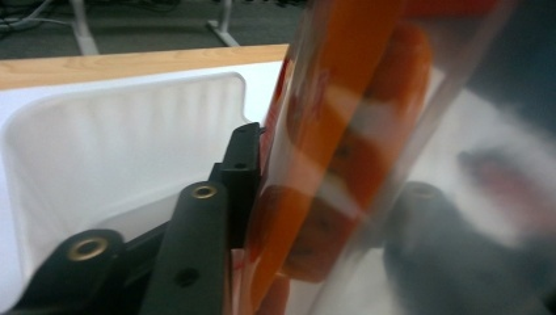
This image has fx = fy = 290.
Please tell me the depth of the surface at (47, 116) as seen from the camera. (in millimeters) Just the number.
133
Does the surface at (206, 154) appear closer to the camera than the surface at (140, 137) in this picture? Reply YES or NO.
NO
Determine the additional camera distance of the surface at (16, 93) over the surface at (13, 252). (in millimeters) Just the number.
75
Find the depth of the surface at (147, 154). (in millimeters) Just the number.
184
